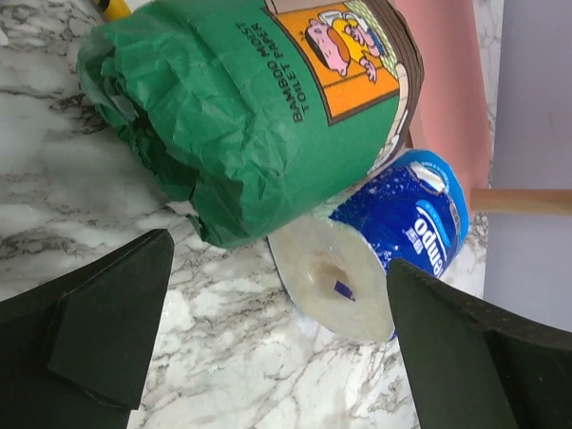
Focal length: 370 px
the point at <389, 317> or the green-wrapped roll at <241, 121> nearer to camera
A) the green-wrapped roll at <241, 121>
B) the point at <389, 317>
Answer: A
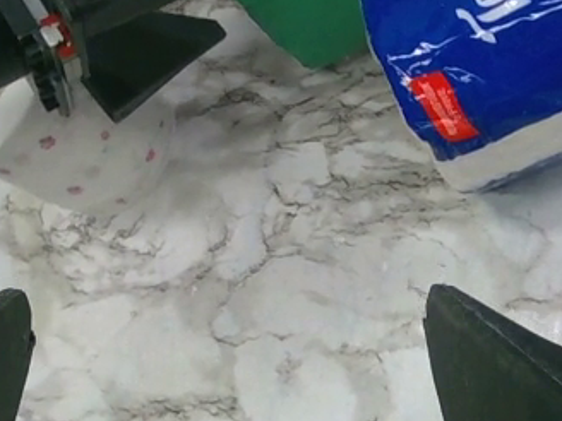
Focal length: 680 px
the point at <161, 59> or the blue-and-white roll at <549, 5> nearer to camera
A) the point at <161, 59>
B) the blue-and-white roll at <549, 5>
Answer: B
